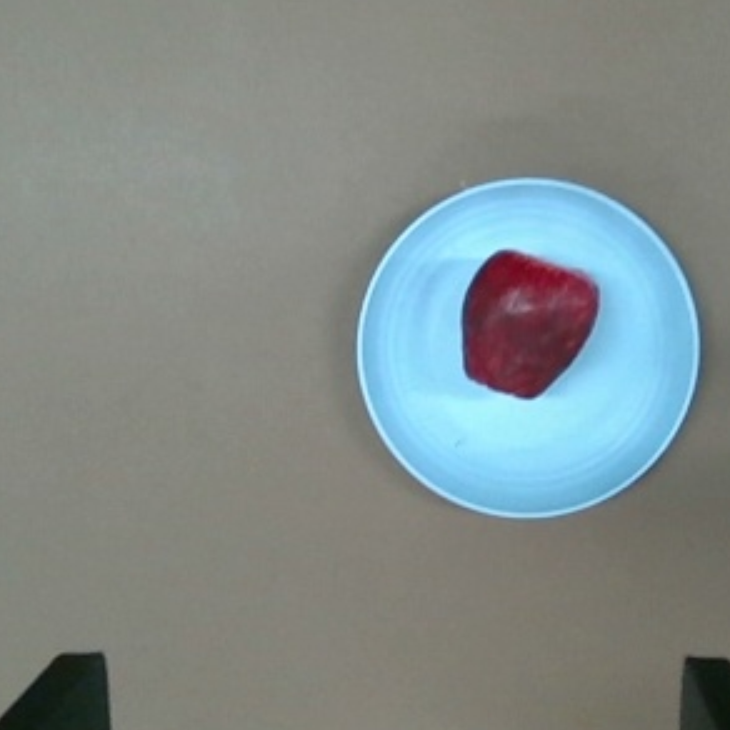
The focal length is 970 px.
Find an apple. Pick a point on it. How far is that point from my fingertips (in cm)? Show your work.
Where the fingertips would meet: pixel (394, 714), depth: about 16.4 cm
Apple: pixel (528, 321), depth: about 51.7 cm
Forward = object depth - fingertip depth = 51.7 - 16.4 = 35.3 cm
Right of the fingertips: about 4.9 cm
Down from the fingertips: about -7.7 cm
Straight-line distance = sqrt(forward^2 + right^2 + down^2) = sqrt(35.3^2 + 4.9^2 + (-7.7)^2) = 36.5 cm
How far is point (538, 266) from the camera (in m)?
0.52
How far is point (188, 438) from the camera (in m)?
0.60
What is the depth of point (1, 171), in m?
0.59
